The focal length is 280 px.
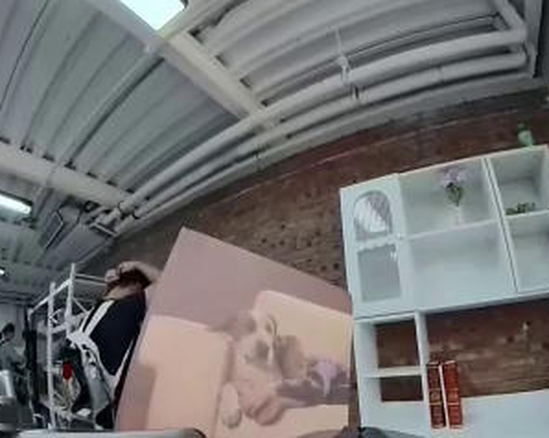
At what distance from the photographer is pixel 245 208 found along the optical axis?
2287mm

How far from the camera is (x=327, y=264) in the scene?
1648mm

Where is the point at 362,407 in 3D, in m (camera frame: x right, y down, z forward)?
(0.338, 0.796, 0.958)

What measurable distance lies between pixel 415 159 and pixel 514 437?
152.8 centimetres

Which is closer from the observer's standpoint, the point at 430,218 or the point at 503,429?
the point at 503,429

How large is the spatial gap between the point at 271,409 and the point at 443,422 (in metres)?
1.107

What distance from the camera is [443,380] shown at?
0.824m

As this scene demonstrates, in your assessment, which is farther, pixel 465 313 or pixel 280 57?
pixel 280 57

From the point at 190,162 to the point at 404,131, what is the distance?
1543mm

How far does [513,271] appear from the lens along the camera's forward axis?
77.7 centimetres

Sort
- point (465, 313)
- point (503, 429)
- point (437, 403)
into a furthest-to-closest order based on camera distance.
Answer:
1. point (465, 313)
2. point (437, 403)
3. point (503, 429)

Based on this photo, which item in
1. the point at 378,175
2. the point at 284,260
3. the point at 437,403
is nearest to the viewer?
the point at 437,403

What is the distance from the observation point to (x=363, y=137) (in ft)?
6.095

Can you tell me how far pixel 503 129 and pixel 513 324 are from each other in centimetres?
113.5

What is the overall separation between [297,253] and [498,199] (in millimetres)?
1219

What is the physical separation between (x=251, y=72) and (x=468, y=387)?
234.4 cm

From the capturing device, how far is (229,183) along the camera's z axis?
255.0cm

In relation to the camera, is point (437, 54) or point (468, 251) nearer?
point (468, 251)

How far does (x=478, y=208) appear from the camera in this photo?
3.776 feet

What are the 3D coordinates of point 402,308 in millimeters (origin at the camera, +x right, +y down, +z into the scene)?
(507, 350, 993)

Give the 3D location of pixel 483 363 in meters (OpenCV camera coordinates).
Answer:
(0.945, 0.641, 0.914)

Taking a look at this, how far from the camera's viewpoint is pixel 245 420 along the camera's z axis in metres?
0.151

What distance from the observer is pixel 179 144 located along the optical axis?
263.0 cm
